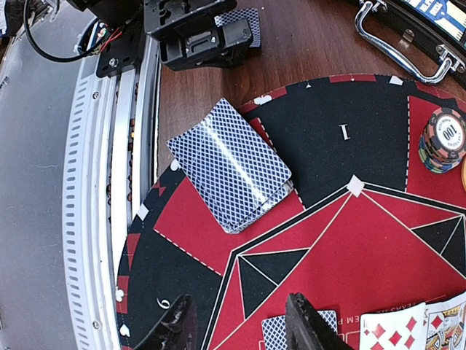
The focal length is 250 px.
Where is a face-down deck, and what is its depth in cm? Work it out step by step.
Pixel: (229, 164)
Opposite edges: (197, 124), (266, 212)
Apparent size = √((266 - 197)² + (212 - 124)²) = 112 px
Real size ≈ 8.8 cm
Distance = focal length × real size / apparent size = 250 × 8.8 / 112 = 19.6 cm
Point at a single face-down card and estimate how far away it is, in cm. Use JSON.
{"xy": [274, 332], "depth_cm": 17.1}
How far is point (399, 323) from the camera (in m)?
0.14
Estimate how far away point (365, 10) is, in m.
0.18
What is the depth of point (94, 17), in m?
0.31
